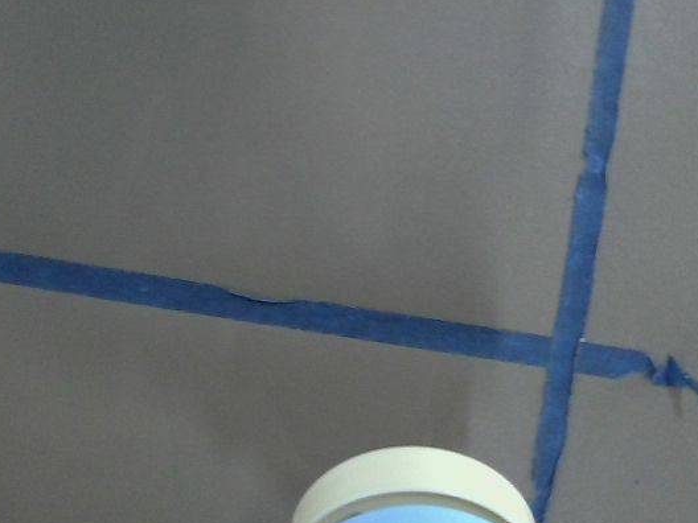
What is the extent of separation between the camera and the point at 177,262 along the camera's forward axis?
19.7cm

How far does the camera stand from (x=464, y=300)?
0.194m

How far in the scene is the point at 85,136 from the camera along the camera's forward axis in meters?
0.197

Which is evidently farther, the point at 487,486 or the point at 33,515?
the point at 33,515

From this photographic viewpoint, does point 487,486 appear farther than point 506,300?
No

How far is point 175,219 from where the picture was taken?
0.645 feet

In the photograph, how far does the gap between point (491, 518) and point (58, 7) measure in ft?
0.635

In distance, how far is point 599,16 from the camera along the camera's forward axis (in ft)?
0.630

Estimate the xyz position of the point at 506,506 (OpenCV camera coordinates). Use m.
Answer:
(0.034, 0.053, 0.134)

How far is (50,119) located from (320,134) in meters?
0.085

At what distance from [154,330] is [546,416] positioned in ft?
0.418

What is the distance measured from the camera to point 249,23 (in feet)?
0.639

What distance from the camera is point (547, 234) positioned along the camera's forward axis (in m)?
0.193

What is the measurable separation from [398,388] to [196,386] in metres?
0.064

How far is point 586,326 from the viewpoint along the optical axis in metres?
0.194

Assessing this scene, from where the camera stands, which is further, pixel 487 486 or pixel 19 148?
pixel 19 148

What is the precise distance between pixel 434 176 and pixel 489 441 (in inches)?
3.40

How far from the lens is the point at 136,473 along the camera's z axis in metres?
0.198

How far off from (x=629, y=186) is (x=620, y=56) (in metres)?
0.042

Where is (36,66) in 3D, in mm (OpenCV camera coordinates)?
(-99, -62, 196)

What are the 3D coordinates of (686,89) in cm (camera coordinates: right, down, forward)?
(10.8, -5.5, 19.2)
